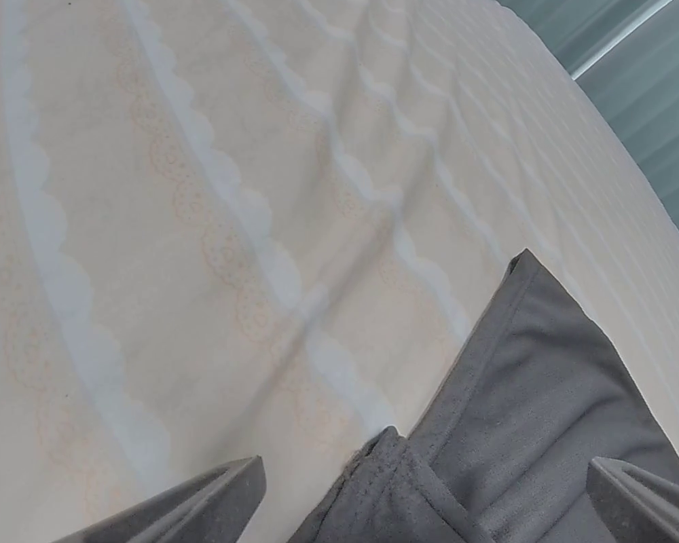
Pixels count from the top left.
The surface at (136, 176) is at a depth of 0.14 m.
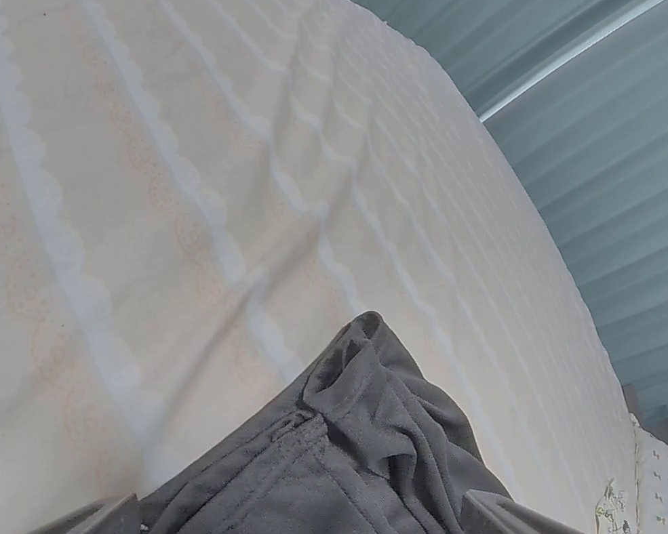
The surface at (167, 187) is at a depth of 0.17 m.
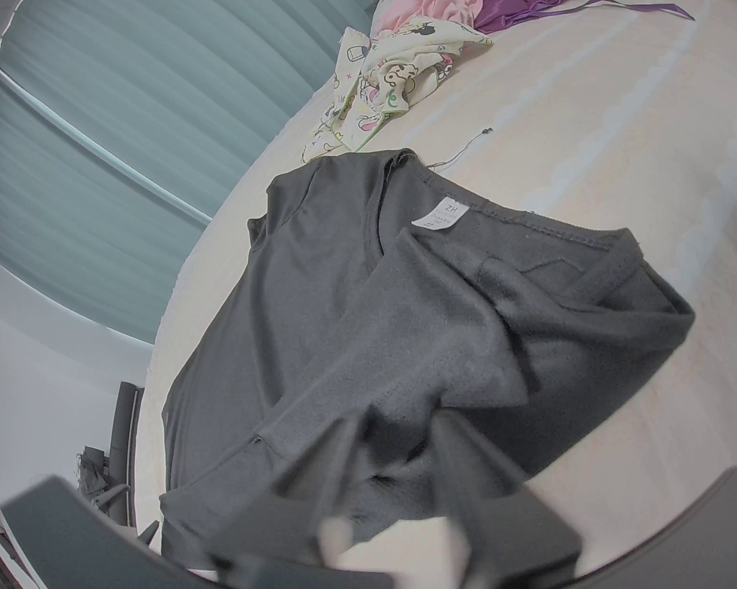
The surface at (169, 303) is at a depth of 1.10 m.
